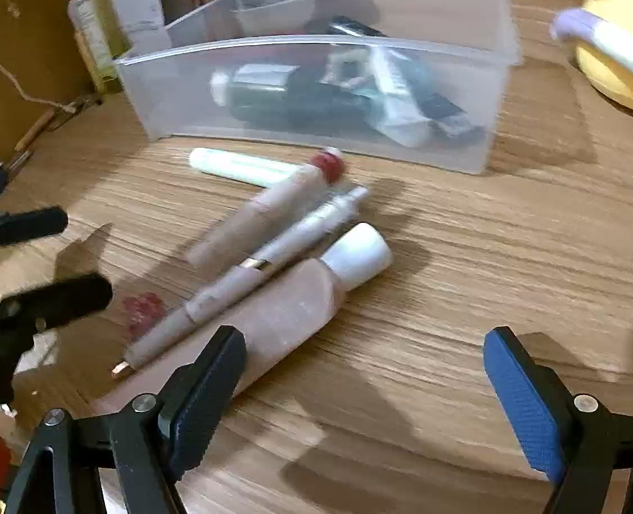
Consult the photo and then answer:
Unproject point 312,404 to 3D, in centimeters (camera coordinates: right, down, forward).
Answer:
(-0.3, 5.5, 12.2)

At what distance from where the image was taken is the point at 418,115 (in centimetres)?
15.9

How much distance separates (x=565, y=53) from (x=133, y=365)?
456mm

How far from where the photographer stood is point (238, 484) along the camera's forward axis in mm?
108

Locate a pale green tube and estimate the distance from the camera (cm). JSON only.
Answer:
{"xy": [240, 166], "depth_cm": 19.2}

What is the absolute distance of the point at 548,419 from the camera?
0.194 feet

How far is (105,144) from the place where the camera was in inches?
11.11

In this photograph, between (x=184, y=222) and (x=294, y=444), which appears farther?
(x=184, y=222)

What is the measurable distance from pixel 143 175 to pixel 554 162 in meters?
0.280

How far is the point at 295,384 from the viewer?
0.128m

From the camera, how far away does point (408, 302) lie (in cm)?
14.0

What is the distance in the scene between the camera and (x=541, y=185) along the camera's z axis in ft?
0.533

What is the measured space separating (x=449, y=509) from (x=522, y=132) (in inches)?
8.60

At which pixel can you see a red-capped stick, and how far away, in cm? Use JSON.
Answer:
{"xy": [268, 211], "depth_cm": 14.4}

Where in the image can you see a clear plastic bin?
[313, 104]

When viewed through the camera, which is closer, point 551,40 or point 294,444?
point 294,444

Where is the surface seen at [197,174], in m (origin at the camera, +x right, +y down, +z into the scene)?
(-0.079, -0.053, 0.217)

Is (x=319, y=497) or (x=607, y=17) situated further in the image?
(x=607, y=17)

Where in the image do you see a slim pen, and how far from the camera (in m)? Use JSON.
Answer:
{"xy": [268, 262], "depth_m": 0.141}

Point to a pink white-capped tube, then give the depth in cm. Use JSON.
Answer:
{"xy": [307, 302], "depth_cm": 13.0}

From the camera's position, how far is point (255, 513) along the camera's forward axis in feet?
0.329

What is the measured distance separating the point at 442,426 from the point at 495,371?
3.0 centimetres
